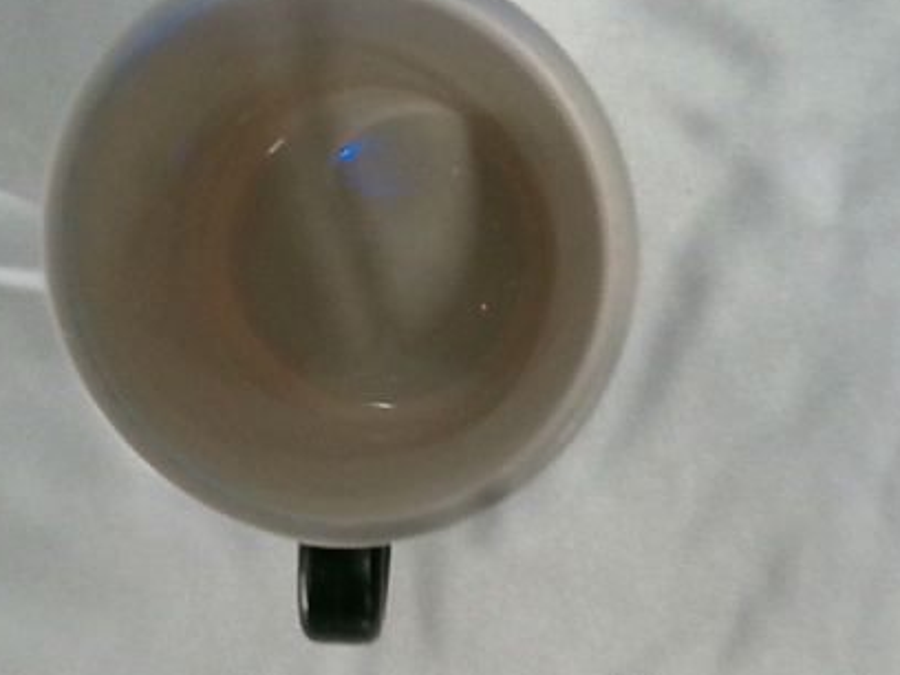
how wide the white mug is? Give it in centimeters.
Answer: 12.6
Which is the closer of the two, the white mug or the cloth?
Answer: white mug
